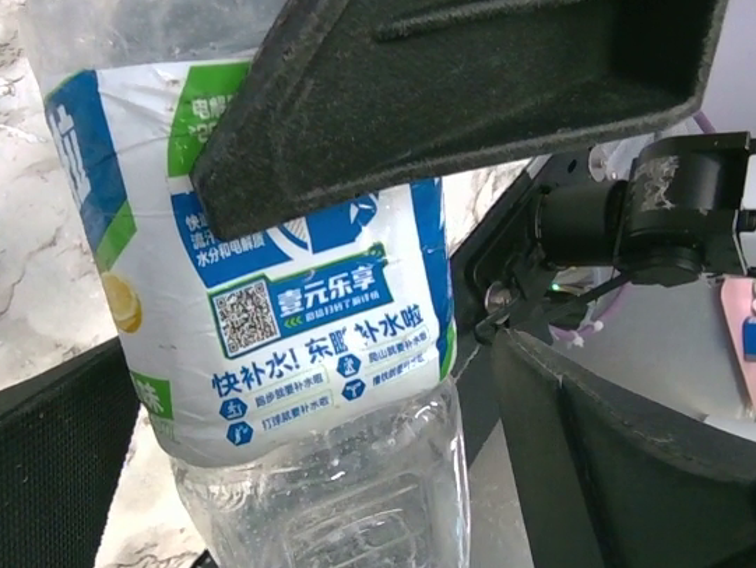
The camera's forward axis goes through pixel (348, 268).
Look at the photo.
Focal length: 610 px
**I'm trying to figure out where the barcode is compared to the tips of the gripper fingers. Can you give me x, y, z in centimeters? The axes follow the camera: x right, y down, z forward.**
(-1.0, -1.1, -5.0)

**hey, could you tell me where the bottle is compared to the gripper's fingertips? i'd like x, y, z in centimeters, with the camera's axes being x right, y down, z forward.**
(-0.3, -0.9, -4.7)

